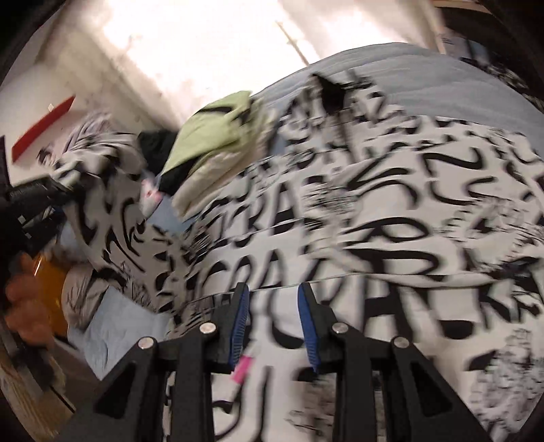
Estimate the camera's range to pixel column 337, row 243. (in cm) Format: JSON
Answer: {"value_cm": 24.7}
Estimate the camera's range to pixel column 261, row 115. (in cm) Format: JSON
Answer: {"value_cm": 47.1}
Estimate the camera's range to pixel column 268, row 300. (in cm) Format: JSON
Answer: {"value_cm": 24.6}
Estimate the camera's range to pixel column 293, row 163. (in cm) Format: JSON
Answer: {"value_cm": 37.4}
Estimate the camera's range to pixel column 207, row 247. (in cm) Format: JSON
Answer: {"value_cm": 37.7}
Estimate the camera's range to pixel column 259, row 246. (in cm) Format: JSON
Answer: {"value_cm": 31.6}
